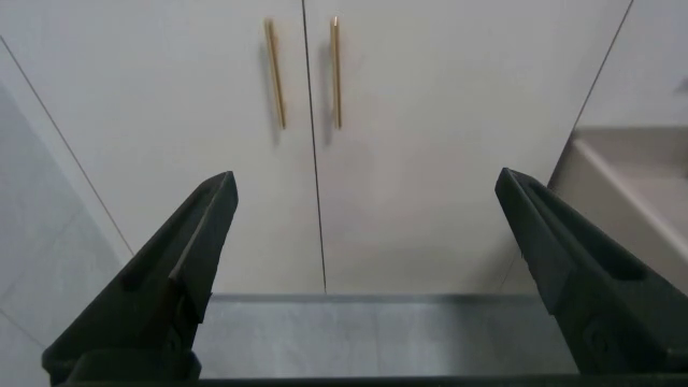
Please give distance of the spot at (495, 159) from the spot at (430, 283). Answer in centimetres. ~33.2 centimetres
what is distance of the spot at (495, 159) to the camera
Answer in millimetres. ~569 millimetres
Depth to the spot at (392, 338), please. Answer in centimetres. ~83.1 centimetres
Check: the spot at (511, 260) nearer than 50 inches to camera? yes
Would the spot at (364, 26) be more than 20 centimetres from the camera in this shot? yes
